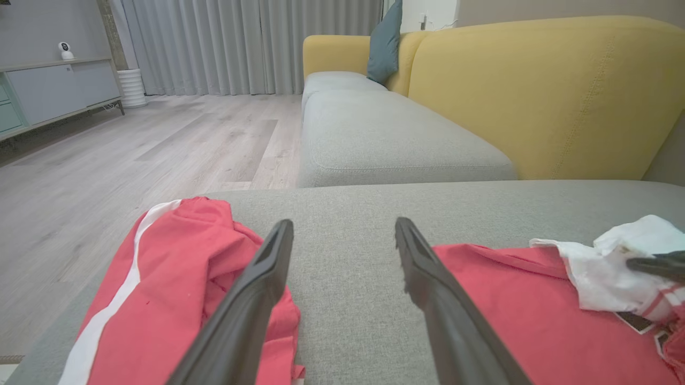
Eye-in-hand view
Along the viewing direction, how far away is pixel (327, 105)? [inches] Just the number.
43.2
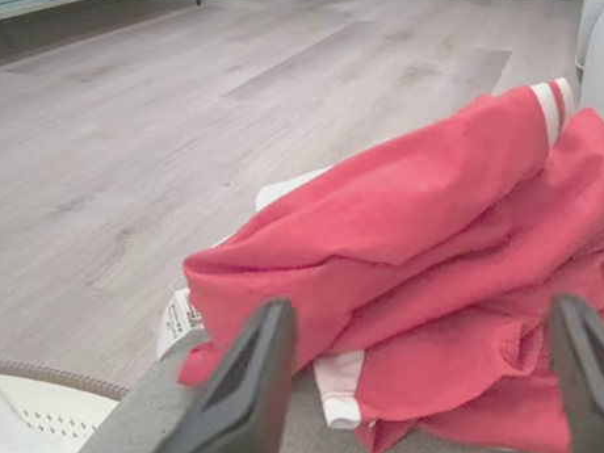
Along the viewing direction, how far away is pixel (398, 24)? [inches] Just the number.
111.9
